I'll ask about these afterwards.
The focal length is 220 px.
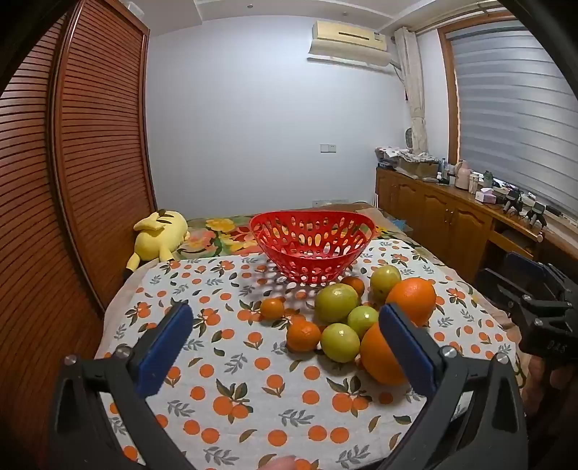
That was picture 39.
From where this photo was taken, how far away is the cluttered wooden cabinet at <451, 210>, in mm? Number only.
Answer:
1311
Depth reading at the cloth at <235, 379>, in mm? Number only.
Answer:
240
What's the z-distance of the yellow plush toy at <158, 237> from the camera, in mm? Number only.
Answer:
918
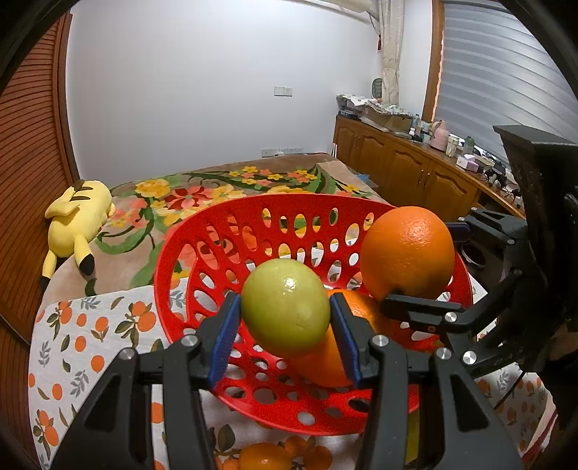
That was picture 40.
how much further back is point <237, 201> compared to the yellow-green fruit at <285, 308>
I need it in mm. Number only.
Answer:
121
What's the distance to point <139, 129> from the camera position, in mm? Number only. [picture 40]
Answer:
1380
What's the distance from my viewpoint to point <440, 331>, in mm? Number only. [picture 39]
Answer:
281
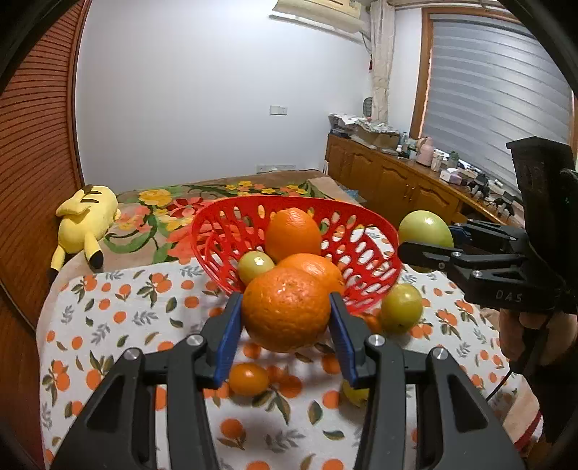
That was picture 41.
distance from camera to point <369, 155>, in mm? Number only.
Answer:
1715
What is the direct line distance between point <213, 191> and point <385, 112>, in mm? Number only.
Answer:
1800
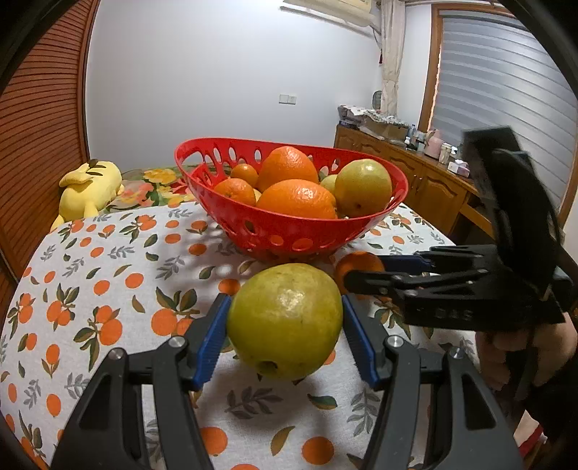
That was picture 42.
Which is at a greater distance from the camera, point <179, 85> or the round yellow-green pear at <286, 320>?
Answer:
point <179, 85>
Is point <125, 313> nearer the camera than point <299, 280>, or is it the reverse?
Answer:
point <299, 280>
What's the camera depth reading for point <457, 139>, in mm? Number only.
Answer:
1312
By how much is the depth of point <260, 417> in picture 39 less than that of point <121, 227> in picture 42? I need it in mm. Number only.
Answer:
52
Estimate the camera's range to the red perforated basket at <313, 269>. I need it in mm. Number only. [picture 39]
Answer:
370
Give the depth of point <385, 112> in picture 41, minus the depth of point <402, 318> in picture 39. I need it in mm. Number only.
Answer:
1692
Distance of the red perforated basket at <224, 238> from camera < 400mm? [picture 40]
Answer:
Yes
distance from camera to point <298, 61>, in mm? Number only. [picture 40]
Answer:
1514
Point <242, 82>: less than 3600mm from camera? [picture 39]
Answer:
Yes
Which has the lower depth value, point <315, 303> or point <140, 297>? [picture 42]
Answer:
point <315, 303>
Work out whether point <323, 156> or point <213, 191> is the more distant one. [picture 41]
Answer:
point <323, 156>
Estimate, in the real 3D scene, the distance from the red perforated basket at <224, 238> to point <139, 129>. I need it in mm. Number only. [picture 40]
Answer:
1898
